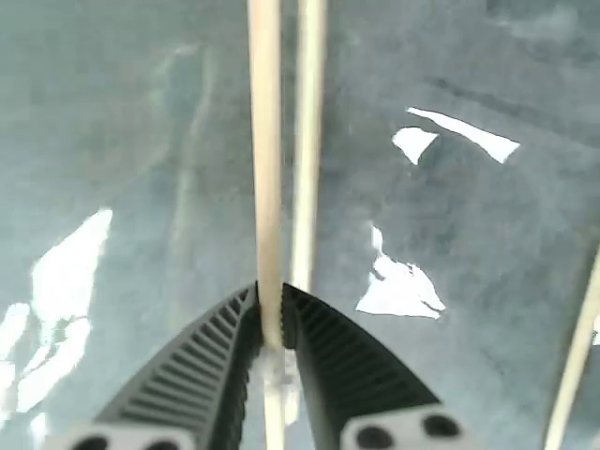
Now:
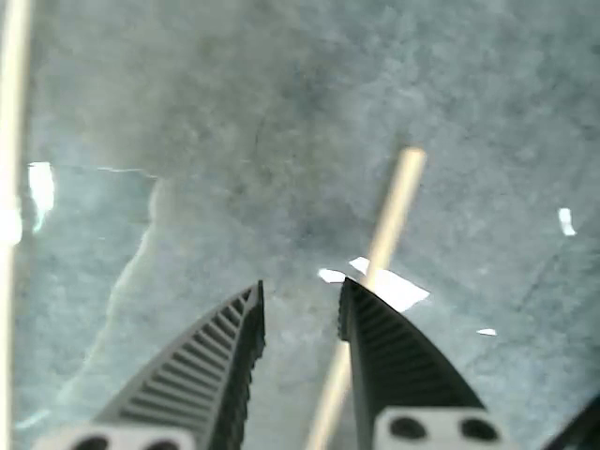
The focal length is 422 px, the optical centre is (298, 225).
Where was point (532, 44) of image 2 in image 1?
out of view
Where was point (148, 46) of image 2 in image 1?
out of view
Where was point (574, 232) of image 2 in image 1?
out of view
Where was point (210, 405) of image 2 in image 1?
on the gripper
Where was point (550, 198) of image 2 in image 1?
out of view
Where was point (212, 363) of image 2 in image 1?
on the gripper
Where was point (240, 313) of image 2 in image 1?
on the gripper
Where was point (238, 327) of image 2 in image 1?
on the gripper
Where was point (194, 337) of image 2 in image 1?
on the gripper
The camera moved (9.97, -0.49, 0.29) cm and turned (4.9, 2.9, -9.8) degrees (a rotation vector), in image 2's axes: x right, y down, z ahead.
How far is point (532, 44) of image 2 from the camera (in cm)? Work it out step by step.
Match in image 1: out of view, so can't triangulate
Depth by eye ≈ 12.1 cm
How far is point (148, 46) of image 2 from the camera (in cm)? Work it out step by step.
Match in image 1: out of view, so can't triangulate
Depth by eye ≈ 12.6 cm
